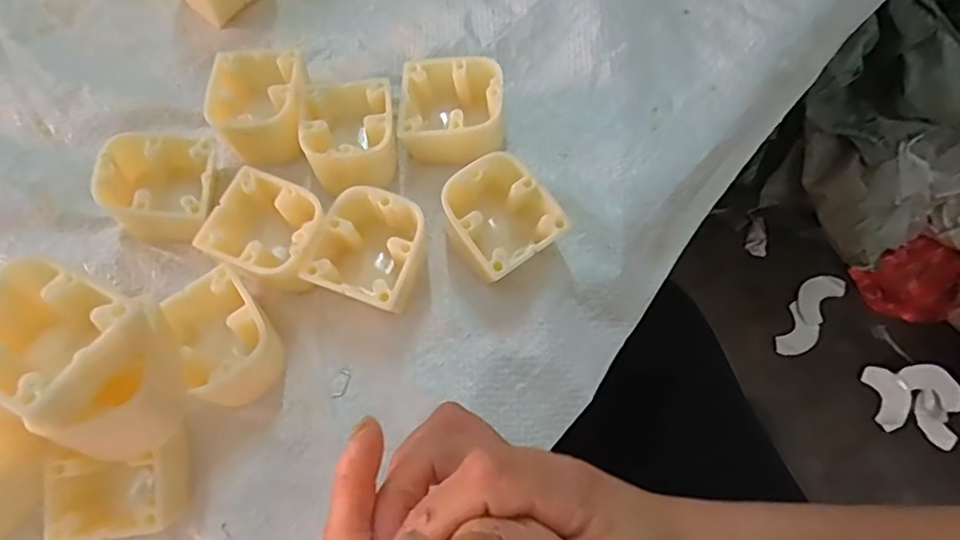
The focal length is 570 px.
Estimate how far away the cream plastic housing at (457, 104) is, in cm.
32.3
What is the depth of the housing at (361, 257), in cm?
29.5
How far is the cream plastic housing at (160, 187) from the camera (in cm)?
30.9
